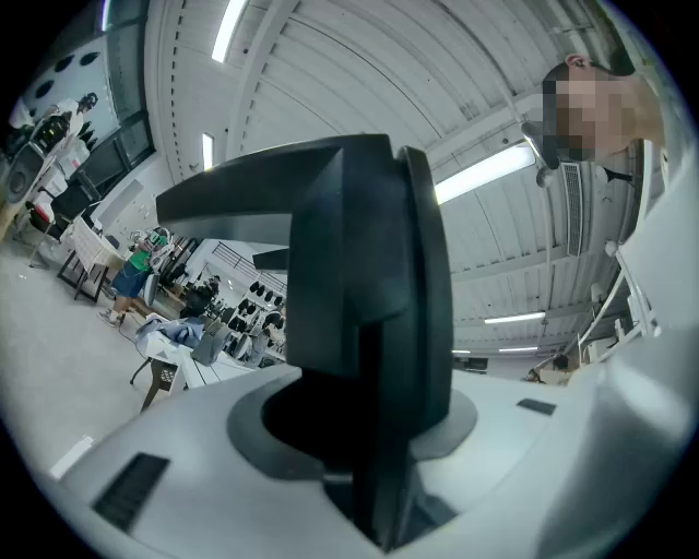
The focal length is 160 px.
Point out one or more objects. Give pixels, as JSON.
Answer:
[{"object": "telephone", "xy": [360, 328]}]

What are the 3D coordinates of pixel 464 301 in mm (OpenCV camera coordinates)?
(2378, 463, 3038)

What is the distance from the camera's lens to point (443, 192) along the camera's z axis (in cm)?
121.6

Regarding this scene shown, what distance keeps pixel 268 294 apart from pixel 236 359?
1359mm

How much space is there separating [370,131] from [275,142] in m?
1.126

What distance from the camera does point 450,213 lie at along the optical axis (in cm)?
166.4

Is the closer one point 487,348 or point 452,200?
point 452,200

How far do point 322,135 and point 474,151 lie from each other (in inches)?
55.73

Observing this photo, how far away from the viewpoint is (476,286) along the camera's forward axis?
100.52 inches

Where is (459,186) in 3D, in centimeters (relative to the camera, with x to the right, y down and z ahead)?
(89.4, -77.1, 111.2)

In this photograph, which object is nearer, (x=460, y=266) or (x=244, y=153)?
(x=244, y=153)

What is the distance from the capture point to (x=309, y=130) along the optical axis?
4.333 feet

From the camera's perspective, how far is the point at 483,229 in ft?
5.379

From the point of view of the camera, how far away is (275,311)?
118.49 inches

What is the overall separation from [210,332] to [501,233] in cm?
271.1

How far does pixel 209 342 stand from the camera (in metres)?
0.512

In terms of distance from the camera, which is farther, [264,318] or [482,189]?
[264,318]

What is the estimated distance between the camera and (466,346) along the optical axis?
17.439 feet
